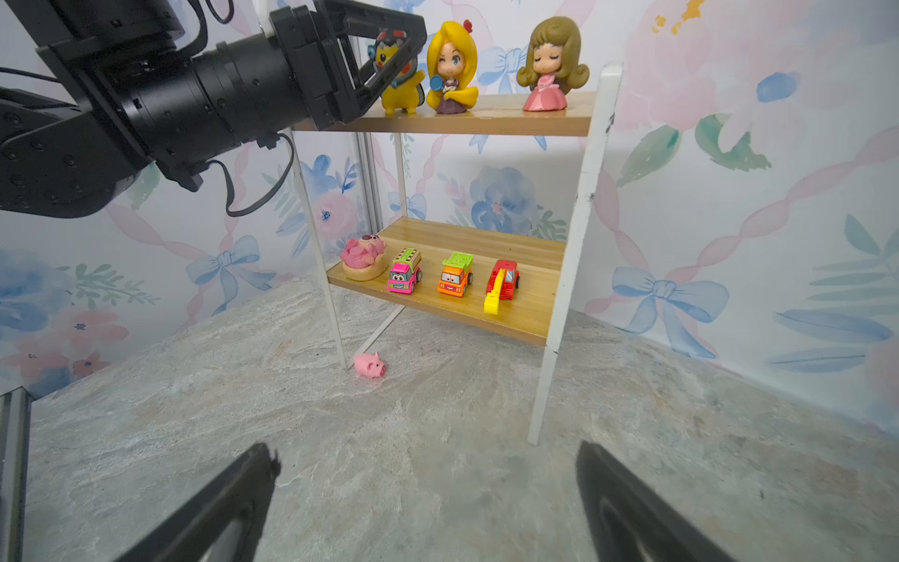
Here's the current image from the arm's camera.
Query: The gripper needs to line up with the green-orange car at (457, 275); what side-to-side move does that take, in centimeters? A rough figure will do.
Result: Measured left/right from the fingertips, the green-orange car at (457, 275) sits 4 centimeters to the right.
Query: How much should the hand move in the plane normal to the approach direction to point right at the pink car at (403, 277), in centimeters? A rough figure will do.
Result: The alignment correction needed for the pink car at (403, 277) in the gripper's own frame is 2 centimeters to the left and 7 centimeters down.
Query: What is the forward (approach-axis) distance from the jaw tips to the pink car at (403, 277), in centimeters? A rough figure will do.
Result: The gripper's remaining advance to be level with the pink car at (403, 277) is 25 centimeters.
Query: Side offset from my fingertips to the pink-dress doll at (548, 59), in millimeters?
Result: To line the gripper up with the pink-dress doll at (548, 59), it needs to move 90 millimeters to the right.
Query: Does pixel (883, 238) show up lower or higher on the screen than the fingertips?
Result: In the image, pixel (883, 238) appears higher than the fingertips.
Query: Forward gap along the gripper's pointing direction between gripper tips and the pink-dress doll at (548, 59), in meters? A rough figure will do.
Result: In the pointing direction, the distance still to close between the jaws and the pink-dress doll at (548, 59) is 0.20 meters.
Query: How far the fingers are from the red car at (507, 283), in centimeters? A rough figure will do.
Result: The gap from the gripper tips to the red car at (507, 283) is around 26 centimeters.
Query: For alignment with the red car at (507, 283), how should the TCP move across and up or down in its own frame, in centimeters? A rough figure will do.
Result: The sideways and vertical offset from the gripper's axis to the red car at (507, 283) is 9 centimeters to the right and 6 centimeters down.
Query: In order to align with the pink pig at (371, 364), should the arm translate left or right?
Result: From the hand's current position, the pink pig at (371, 364) is to the left.
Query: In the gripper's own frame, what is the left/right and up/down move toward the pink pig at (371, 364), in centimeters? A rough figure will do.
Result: The sideways and vertical offset from the gripper's axis to the pink pig at (371, 364) is 8 centimeters to the left and 23 centimeters down.
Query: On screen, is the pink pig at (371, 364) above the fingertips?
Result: Yes.
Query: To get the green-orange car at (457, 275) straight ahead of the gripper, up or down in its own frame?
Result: In the gripper frame, pointing straight at the green-orange car at (457, 275) requires the gripper to move down.
